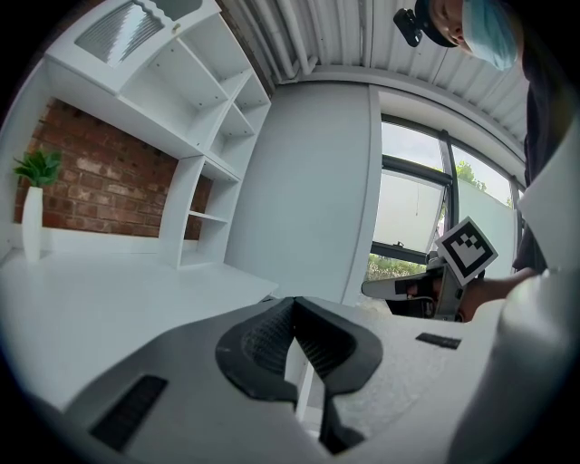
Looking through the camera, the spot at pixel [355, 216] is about 91.1 cm away.
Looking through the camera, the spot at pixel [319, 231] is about 95.9 cm away.
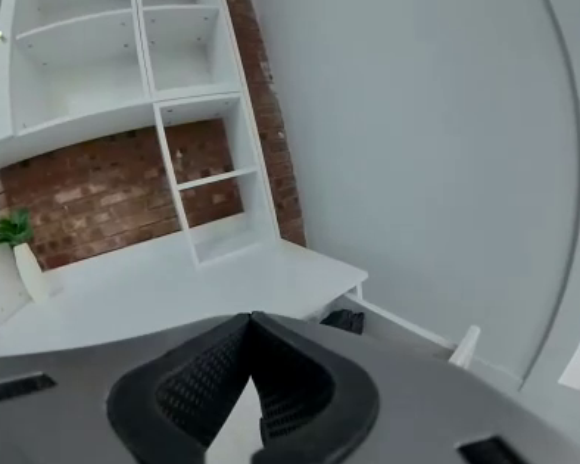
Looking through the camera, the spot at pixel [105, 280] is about 62.3 cm away.
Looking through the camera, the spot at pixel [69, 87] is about 47.1 cm away.
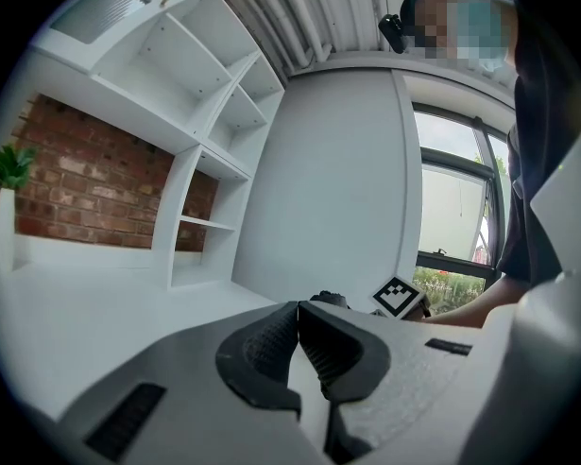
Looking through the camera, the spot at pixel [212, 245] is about 69.3 cm away.
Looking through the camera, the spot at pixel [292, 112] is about 104.8 cm away.
